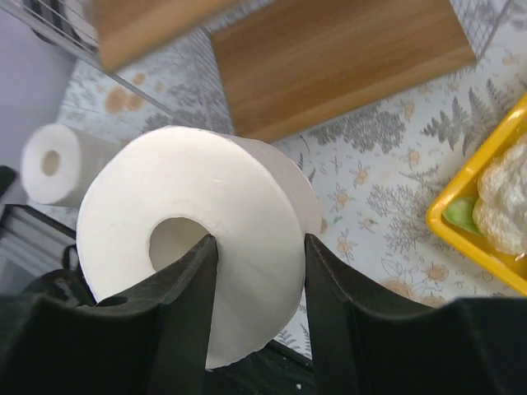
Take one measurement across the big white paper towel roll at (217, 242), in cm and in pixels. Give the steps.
True size ~ 10.3 cm
Edges: (101, 172), (300, 293)
Apparent size = sqrt((300 - 101)**2 + (293 - 172)**2) = 233 px
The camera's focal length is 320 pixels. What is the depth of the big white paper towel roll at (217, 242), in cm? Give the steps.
Distance = focal length * true size / apparent size = 320 * 10.3 / 233 = 14.1 cm
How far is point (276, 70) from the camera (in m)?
0.43
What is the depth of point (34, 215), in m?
0.57
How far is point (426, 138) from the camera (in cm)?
36.9
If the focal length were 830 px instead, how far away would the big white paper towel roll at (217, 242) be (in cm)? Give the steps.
Distance = focal length * true size / apparent size = 830 * 10.3 / 233 = 36.7 cm
